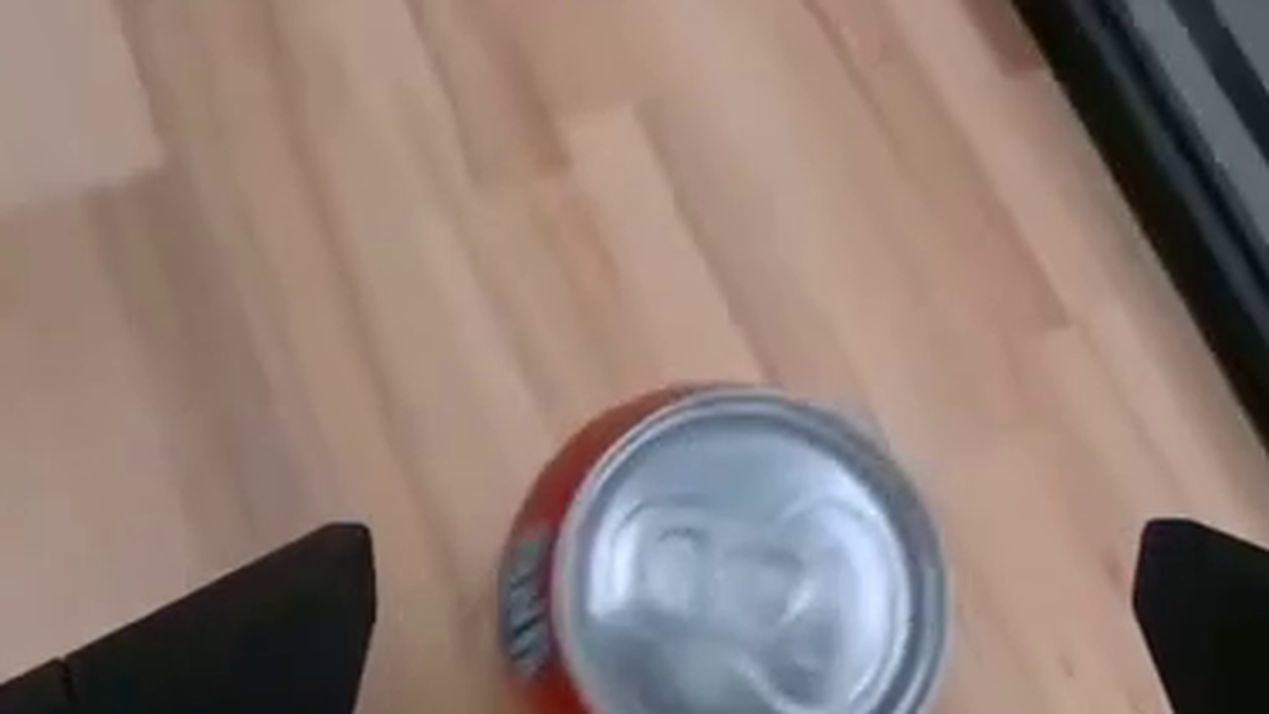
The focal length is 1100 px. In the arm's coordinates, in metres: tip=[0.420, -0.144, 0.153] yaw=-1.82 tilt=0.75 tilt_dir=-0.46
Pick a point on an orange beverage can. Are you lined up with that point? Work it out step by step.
Orange beverage can: pixel (725, 607)
Going straight down, the gripper lands at: (692, 613)
Gap right in the image ~ 0.005 m
Gap up in the image ~ 0.001 m
Image right, in the arm's axes = (cos(yaw), sin(yaw)) = (cos(-1.82), sin(-1.82)) = (-0.247, -0.969)
Image up, in the arm's axes = (-sin(yaw), cos(yaw)) = (0.969, -0.247)
Move = gap right * image right + gap up * image up = 0.005 * (-0.247, -0.969) + 0.001 * (0.969, -0.247) = (0.000, -0.005) m
Target = tip + move = (0.420, -0.144) + (0.000, -0.005) = (0.420, -0.149) m
Length of the move = sqrt(0.000**2 + (-0.005)**2) = 0.005 m
Lined up (within 0.02 m)? 0.005 < 0.02, so yes
